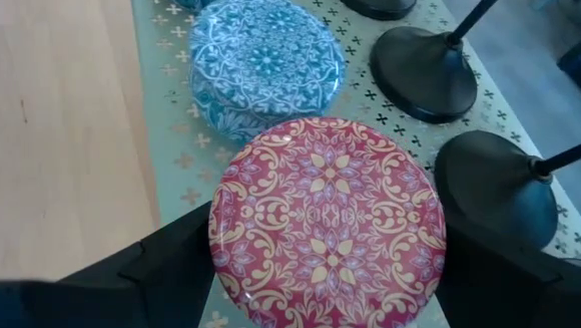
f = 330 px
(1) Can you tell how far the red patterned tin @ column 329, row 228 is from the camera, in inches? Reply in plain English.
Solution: From the viewpoint of this photo, the red patterned tin @ column 329, row 228 is 3.2 in away.
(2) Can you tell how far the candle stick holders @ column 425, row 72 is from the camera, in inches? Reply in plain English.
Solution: From the viewpoint of this photo, the candle stick holders @ column 425, row 72 is 7.1 in away.
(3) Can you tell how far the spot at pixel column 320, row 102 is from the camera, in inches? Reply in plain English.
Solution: From the viewpoint of this photo, the spot at pixel column 320, row 102 is 4.8 in away.
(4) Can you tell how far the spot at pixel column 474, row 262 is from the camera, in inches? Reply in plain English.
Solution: From the viewpoint of this photo, the spot at pixel column 474, row 262 is 3.0 in away.
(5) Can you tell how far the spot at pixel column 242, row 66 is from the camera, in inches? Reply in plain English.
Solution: From the viewpoint of this photo, the spot at pixel column 242, row 66 is 4.6 in away.
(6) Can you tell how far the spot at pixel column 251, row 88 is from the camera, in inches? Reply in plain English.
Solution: From the viewpoint of this photo, the spot at pixel column 251, row 88 is 4.5 in away.
